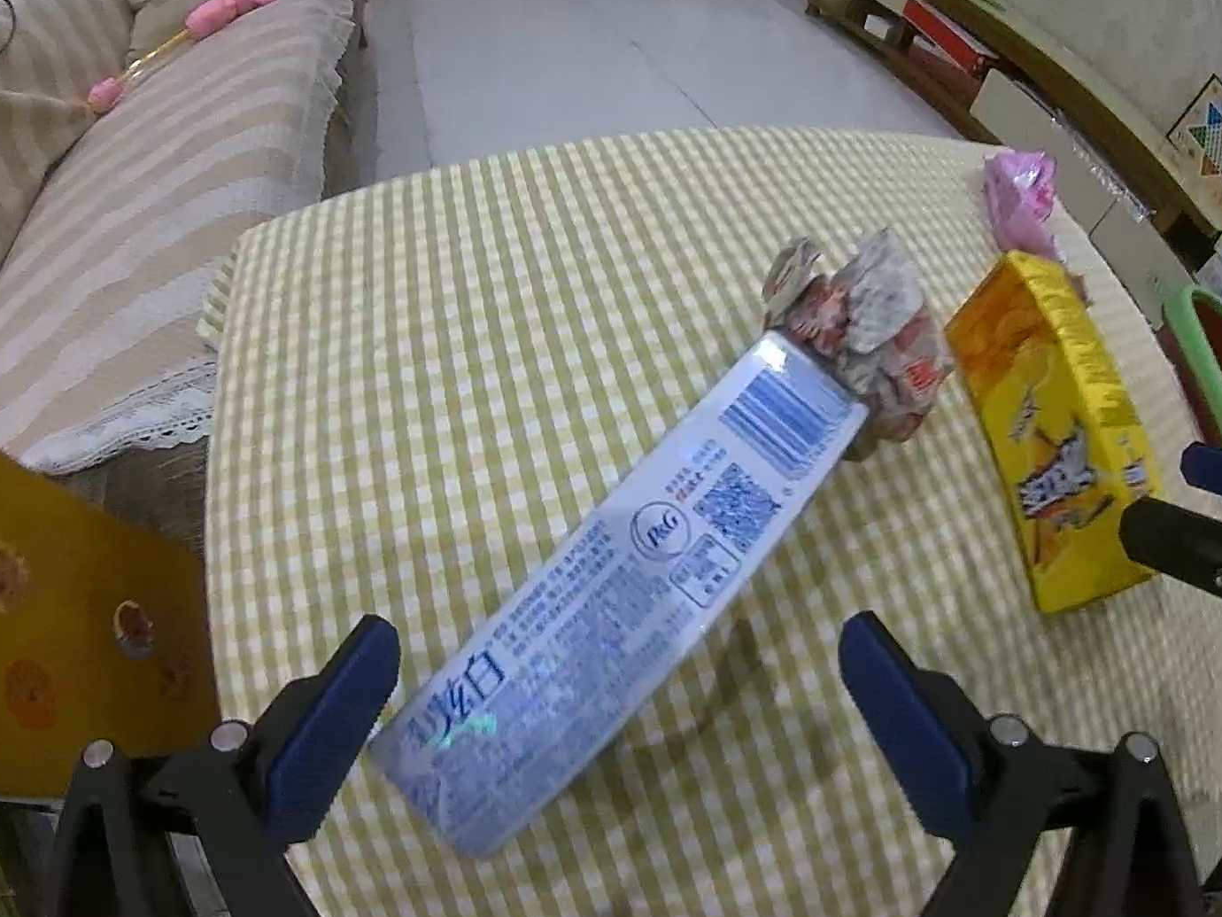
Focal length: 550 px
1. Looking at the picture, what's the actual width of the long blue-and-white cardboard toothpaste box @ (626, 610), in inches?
1.4
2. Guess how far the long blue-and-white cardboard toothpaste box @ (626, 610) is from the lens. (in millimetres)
113
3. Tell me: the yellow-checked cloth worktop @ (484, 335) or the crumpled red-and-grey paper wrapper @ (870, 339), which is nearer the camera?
crumpled red-and-grey paper wrapper
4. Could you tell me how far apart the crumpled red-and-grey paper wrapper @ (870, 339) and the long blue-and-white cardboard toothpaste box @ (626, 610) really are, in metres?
0.089
